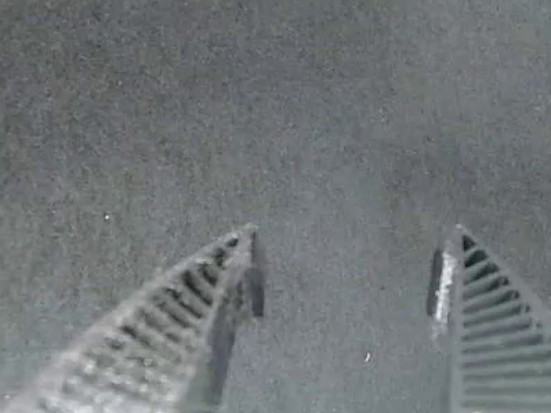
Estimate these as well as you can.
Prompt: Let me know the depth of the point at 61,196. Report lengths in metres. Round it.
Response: 0.21

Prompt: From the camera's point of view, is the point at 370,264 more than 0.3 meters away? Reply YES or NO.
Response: NO.

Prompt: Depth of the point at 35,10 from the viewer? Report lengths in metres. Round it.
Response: 0.21

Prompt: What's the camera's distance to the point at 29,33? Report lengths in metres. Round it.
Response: 0.21

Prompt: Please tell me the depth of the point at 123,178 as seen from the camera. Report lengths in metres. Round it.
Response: 0.21

